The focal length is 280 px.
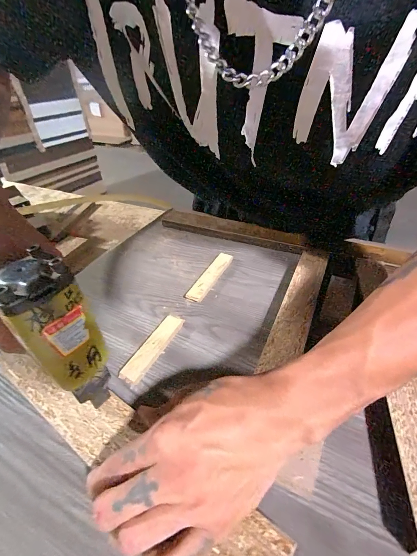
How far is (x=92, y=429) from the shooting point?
23.3 centimetres

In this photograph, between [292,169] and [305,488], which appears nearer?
[305,488]

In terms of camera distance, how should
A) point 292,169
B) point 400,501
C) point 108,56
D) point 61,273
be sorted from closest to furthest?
1. point 61,273
2. point 400,501
3. point 108,56
4. point 292,169

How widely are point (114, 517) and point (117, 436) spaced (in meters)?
0.072

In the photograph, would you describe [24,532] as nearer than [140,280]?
Yes

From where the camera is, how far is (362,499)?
20.5cm

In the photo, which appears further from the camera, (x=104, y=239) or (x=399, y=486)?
(x=104, y=239)

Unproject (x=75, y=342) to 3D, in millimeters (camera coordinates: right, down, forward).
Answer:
(-87, 42, 184)

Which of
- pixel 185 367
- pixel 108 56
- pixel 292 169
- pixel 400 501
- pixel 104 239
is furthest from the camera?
pixel 104 239

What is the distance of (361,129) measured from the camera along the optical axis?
197 millimetres

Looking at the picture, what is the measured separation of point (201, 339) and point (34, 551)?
213 mm

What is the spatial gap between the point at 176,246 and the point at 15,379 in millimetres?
302

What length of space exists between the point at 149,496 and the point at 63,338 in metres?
0.105

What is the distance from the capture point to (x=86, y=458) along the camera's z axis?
0.216 m

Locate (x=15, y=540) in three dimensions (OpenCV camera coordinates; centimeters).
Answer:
(-13.4, 18.2, 19.7)

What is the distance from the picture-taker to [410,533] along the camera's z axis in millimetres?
177

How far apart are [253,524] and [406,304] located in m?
0.175

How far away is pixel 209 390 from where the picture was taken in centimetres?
19.7

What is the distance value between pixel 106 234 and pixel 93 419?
1.360 ft

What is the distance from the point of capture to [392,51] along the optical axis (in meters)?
0.152

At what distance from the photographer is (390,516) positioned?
0.192 metres

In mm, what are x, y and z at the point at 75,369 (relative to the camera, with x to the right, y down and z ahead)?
(-90, 62, 193)

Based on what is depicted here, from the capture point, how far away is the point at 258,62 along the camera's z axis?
0.616ft
